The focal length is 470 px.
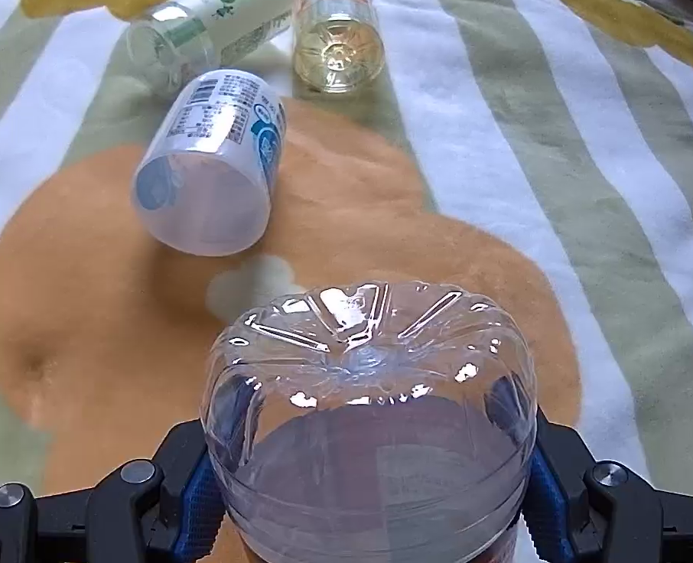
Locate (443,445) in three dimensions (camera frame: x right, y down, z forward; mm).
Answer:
(15, 27, 72)

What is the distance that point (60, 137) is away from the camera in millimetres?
240

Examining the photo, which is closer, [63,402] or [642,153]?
[63,402]

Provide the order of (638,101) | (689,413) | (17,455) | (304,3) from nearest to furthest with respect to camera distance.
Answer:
(17,455), (689,413), (304,3), (638,101)

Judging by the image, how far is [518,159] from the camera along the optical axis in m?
0.277

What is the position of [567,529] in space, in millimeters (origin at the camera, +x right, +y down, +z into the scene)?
(38, 44, 68)

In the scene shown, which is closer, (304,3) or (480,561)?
(480,561)

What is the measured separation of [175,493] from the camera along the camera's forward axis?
78mm

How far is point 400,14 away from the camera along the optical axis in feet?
1.172

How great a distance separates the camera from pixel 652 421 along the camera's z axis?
0.178 m

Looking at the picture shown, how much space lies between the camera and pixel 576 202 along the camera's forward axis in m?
0.262

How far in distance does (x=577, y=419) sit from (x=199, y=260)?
181 mm

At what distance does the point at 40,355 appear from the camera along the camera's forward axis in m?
0.170

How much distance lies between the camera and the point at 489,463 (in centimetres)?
7.4

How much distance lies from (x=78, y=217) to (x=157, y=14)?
0.436 ft

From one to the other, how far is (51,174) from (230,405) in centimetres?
21.7

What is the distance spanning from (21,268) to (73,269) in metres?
0.030
